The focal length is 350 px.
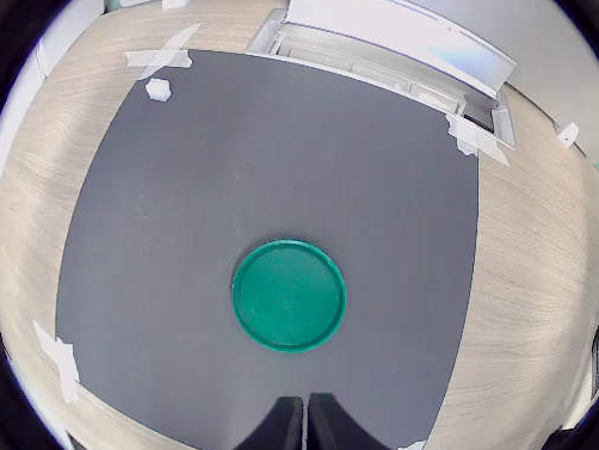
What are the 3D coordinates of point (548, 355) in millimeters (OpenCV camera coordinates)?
(316, 169, 262)

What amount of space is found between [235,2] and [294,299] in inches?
15.60

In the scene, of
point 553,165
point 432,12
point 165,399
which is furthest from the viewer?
point 553,165

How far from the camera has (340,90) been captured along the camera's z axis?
316mm

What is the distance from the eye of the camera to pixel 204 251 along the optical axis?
0.26m

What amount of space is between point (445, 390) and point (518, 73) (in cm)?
42.0

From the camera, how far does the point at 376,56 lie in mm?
366

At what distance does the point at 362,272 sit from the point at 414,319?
6.2 centimetres

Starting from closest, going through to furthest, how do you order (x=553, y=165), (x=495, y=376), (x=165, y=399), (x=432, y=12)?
(x=165, y=399) → (x=495, y=376) → (x=432, y=12) → (x=553, y=165)

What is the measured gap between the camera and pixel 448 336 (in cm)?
26.0

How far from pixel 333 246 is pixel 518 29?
372 millimetres

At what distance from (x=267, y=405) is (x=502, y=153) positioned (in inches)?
14.47

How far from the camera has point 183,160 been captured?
278 millimetres

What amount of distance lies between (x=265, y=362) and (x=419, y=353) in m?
0.13

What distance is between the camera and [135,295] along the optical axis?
0.24 metres

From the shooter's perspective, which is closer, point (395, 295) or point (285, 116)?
point (395, 295)

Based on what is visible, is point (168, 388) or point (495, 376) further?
point (495, 376)

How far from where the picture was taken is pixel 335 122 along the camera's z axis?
30.4 cm

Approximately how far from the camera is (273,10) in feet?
1.15

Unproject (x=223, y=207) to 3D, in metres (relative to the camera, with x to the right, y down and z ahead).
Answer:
(-0.062, -0.015, 0.271)

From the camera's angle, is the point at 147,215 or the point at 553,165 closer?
the point at 147,215

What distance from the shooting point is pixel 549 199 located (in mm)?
321

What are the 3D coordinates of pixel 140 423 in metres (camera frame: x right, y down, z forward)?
(-0.153, 0.183, 0.205)
